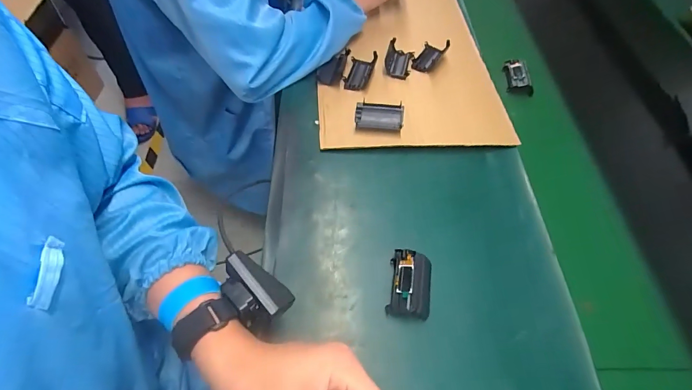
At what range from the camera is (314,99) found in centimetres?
55.8

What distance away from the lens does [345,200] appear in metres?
0.460

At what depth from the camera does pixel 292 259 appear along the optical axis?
0.410 metres

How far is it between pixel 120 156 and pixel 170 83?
17.07 inches

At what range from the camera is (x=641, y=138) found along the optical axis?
64.6 cm

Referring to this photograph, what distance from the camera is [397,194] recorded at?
469mm

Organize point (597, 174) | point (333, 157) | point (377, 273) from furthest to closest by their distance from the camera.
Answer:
1. point (597, 174)
2. point (333, 157)
3. point (377, 273)

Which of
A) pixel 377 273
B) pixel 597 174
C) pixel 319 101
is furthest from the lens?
pixel 597 174

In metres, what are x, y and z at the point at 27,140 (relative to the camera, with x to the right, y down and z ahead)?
(-0.182, -0.031, 0.200)

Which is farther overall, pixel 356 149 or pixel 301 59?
pixel 301 59

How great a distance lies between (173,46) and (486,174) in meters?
0.584

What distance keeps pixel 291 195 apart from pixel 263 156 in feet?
1.303

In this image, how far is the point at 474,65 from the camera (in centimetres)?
58.6

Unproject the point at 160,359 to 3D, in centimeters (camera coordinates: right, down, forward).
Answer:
(-21.6, 19.1, 40.9)

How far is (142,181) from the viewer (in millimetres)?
362

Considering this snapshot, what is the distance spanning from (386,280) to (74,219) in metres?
0.298

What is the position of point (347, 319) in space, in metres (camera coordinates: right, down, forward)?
(0.001, 0.135, 0.378)

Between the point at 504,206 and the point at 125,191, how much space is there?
447 millimetres

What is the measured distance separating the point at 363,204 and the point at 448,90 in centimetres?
25.8

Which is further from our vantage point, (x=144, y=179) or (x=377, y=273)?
(x=377, y=273)

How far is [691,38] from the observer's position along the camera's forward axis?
882 mm

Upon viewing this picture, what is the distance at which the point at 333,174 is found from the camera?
0.480m

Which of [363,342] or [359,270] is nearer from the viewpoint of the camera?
[363,342]
